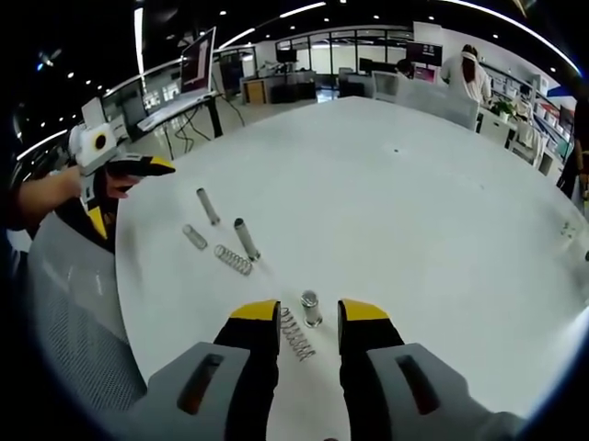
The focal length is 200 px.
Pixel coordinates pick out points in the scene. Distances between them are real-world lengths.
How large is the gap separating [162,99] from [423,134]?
5.268 m

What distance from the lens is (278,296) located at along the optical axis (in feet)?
0.588

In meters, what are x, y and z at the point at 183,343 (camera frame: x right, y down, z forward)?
(-0.121, 0.127, 0.140)

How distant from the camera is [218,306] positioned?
173 millimetres

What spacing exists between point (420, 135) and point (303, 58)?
5382mm

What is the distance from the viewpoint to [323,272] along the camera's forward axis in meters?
0.195

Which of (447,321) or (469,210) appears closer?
(447,321)

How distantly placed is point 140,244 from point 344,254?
0.325 meters

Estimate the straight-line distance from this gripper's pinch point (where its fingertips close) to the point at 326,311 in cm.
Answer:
4.8

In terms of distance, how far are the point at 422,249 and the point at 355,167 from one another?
19.7 centimetres

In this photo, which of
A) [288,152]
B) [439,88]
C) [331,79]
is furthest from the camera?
[331,79]

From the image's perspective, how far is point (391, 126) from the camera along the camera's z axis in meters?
0.520

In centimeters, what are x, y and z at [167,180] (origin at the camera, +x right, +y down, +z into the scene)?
(-33.4, -9.3, 39.4)

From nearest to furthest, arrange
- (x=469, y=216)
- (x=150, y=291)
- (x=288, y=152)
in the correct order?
(x=150, y=291)
(x=469, y=216)
(x=288, y=152)

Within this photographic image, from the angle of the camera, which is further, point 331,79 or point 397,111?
point 331,79

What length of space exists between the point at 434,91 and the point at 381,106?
0.342 meters

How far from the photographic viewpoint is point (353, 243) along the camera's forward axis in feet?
0.713

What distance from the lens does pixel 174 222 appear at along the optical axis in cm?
27.6

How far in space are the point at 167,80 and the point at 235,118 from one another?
245.0 cm

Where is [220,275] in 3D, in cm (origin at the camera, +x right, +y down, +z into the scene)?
(-9.3, 6.5, 20.1)

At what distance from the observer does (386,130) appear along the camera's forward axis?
49.4 cm

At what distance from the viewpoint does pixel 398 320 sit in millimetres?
146

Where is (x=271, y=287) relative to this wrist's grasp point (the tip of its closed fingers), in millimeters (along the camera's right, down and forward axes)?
(-36, 8, 62)

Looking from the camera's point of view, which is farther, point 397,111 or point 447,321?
point 397,111

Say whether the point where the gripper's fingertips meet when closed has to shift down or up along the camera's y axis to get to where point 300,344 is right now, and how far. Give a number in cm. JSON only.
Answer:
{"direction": "down", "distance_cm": 4.8}

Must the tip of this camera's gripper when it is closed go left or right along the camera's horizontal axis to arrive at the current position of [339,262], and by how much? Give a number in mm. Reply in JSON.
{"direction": "right", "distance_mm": 35}

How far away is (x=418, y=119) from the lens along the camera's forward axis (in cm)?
60.3
